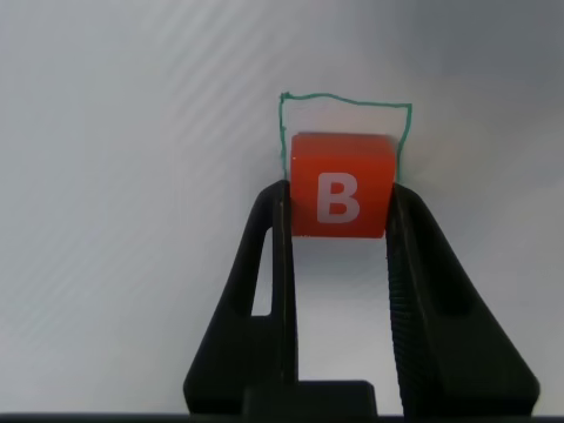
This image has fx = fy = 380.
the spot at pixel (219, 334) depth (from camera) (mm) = 77
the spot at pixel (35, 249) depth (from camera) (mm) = 162
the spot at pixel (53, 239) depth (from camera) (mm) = 157
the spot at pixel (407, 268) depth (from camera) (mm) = 90
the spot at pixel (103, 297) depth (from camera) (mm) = 174
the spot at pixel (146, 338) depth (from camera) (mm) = 188
